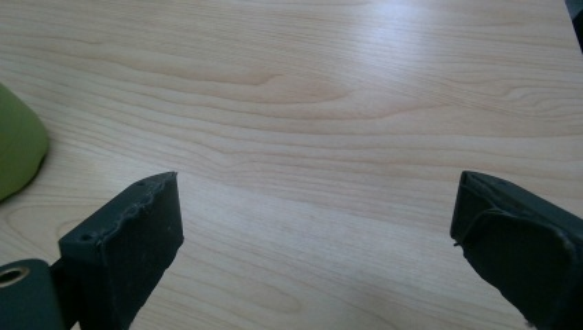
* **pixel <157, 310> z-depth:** 12.9 centimetres
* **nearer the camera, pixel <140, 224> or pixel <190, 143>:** pixel <140, 224>
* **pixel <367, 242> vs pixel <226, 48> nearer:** pixel <367, 242>
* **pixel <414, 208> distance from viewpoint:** 15.1 centimetres
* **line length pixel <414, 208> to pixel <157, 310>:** 12.9 centimetres
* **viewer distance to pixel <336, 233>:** 14.5 centimetres
